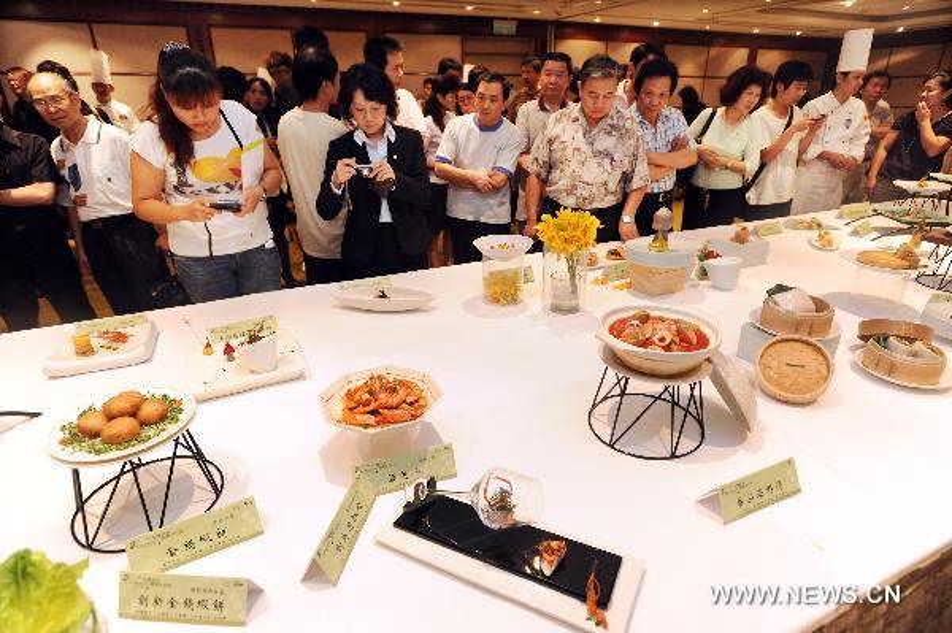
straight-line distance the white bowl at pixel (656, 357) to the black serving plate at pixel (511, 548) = 43.3 centimetres
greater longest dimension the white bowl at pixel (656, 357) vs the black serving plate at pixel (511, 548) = the black serving plate
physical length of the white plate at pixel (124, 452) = 24.4 centimetres
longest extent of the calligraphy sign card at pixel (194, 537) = 22.0 centimetres
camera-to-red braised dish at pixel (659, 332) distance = 126.0 centimetres
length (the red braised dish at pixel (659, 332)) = 20.1 centimetres
